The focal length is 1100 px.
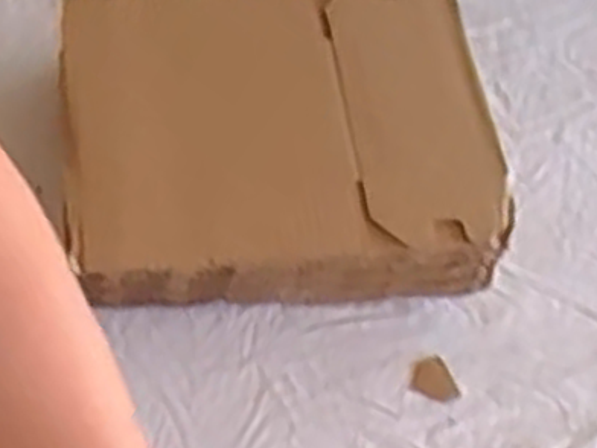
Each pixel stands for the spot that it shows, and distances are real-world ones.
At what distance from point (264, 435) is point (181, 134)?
0.20 m

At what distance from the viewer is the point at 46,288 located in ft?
1.27

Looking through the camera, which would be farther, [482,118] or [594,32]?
[594,32]

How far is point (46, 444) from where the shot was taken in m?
0.38

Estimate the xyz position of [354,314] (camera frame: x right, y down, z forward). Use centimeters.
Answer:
(3.8, 6.3, 76.2)

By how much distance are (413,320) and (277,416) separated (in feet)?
0.40

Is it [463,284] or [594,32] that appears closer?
[463,284]

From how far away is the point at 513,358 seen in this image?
754 millimetres

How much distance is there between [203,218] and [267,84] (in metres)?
0.12

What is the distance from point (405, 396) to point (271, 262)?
13.1 cm

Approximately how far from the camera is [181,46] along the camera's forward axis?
779 millimetres

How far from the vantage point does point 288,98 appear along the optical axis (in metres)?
0.76

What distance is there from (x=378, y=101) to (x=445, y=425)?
22.5cm

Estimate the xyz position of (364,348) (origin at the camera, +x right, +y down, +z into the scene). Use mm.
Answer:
(45, 84, 751)

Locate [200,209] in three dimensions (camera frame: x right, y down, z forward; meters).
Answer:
(-0.062, -0.009, 0.698)

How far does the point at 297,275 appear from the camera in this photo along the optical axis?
0.71m

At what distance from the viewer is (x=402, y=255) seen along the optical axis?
71.4 centimetres

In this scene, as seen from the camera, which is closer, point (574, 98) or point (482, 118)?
point (482, 118)

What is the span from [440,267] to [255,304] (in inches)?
5.02

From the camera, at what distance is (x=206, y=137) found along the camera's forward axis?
2.410 ft

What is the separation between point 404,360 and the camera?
0.75m
